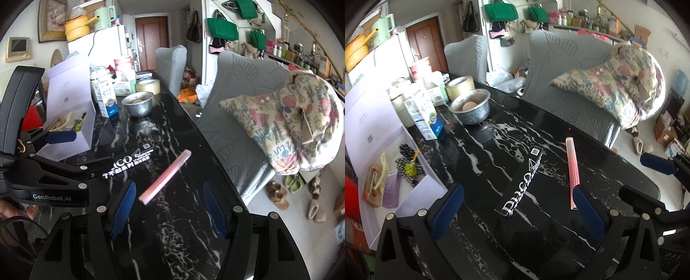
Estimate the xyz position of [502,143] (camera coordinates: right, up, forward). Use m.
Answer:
(-0.030, -0.006, 0.258)

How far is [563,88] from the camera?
13.55 inches

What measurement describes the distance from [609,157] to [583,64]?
12.55 inches

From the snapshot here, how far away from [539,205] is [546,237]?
49 millimetres

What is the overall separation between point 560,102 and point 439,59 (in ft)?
12.58

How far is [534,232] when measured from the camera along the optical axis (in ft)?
0.48

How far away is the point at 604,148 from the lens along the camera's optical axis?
232 mm

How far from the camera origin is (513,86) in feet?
5.57

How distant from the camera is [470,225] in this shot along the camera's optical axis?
0.15 meters

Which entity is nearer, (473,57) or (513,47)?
(473,57)

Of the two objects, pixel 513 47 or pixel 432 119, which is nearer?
pixel 432 119

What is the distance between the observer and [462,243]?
0.14 metres

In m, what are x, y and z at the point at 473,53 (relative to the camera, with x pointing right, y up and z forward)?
(-0.194, 0.393, 0.481)

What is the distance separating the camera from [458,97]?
0.30 m

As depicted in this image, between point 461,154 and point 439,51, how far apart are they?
3.93 metres

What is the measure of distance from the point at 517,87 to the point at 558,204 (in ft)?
5.68

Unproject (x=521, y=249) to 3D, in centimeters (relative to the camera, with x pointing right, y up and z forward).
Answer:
(0.5, -14.4, 13.1)

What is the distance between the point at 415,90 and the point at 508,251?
0.40m

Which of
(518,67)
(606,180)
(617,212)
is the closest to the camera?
(617,212)

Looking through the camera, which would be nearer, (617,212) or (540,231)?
(617,212)

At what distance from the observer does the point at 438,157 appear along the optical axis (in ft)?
0.80

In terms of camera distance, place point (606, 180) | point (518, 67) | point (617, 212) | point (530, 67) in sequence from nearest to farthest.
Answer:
point (617, 212) → point (606, 180) → point (530, 67) → point (518, 67)

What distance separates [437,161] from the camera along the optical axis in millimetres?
237
